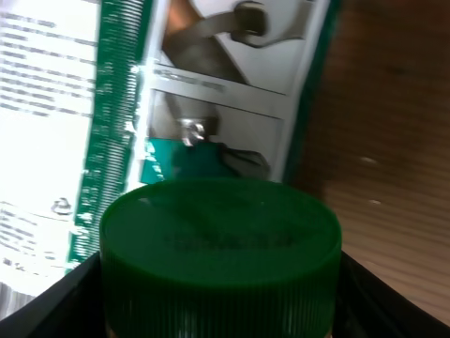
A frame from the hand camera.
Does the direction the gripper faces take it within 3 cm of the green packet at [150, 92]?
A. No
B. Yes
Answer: A. No
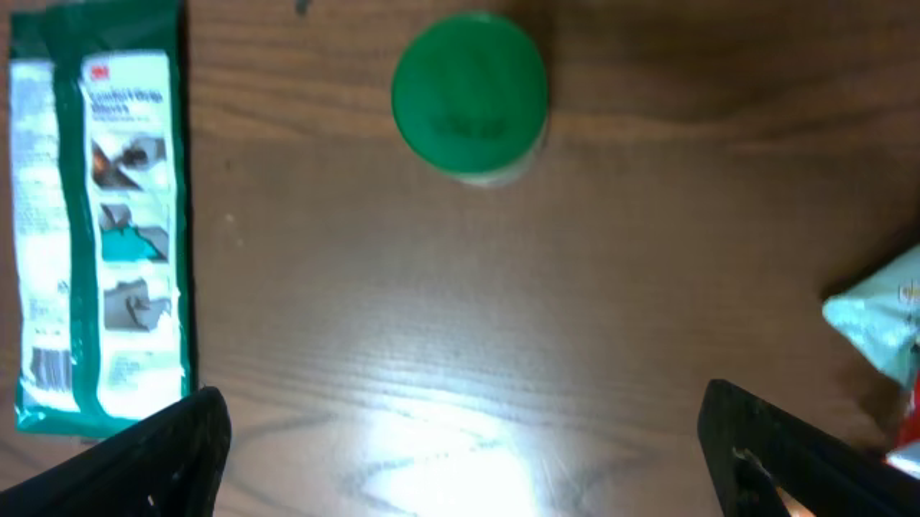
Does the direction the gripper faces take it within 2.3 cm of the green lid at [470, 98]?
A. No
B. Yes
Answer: A. No
